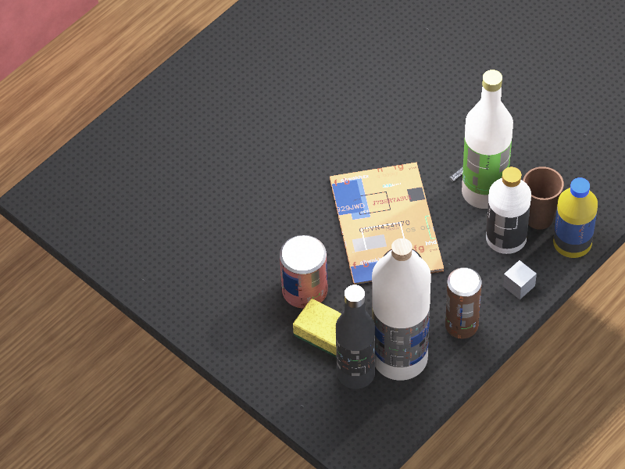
### Work out how much farther point (25, 264) lies from the camera than the can at (303, 270) does. Give it in metres.
0.95

### Which is nearer to the camera, would you say: point (1, 127) or the cube at (519, 280)?
cube at (519, 280)

### Q: distance between the cube at (519, 280) and the can at (303, 270) in metres?
0.35

### Need the closer of point (458, 424) and the bottle at (508, 213) to the camera.
bottle at (508, 213)

### Which lies at the greater depth: point (597, 282) or point (238, 332)?
point (597, 282)

